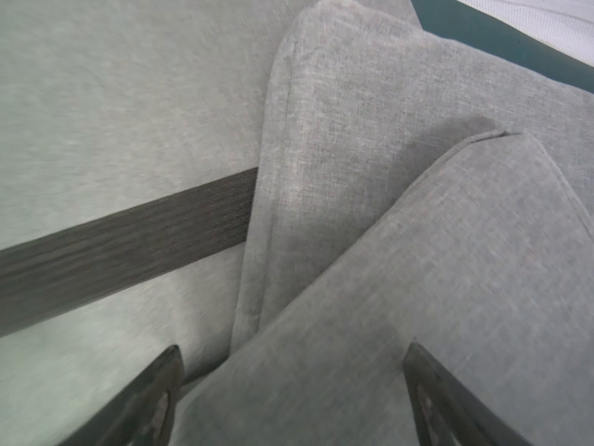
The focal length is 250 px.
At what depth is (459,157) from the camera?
11.7 centimetres

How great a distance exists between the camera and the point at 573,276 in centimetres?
12.2

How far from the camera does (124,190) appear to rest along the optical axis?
0.400 feet

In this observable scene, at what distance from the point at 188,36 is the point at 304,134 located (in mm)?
87

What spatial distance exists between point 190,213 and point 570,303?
0.185 metres

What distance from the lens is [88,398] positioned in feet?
0.374

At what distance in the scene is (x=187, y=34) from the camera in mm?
137

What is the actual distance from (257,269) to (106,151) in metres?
0.095

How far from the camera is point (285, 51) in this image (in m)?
0.129

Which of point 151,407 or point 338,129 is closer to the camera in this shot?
point 151,407

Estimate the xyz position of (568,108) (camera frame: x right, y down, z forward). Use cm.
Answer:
(16.6, -6.5, 15.7)

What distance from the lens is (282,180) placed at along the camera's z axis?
125 mm

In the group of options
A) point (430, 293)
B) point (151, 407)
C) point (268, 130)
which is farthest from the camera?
point (268, 130)

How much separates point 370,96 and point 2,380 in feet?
0.703

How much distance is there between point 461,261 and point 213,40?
167mm

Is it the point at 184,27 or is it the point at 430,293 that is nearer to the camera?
the point at 430,293

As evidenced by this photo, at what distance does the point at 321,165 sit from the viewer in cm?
12.6

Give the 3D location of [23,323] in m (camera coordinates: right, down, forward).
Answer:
(-0.125, 0.043, 0.110)

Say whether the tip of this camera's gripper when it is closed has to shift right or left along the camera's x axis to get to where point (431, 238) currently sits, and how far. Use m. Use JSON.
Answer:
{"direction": "right", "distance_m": 0.062}

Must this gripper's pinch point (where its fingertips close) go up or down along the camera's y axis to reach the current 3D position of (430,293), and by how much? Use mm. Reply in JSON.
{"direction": "up", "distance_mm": 21}

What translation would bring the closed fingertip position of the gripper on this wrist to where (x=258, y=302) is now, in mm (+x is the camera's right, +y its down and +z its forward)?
(-16, -12, 29)

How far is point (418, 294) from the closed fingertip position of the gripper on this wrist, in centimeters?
5.9

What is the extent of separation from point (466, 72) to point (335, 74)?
7.7 cm

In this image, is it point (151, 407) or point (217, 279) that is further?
point (217, 279)

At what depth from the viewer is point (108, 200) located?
120 mm

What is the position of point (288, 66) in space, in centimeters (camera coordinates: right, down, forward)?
(-0.4, -7.6, 12.8)

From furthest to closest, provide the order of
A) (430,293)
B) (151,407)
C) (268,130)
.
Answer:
(268,130) → (430,293) → (151,407)
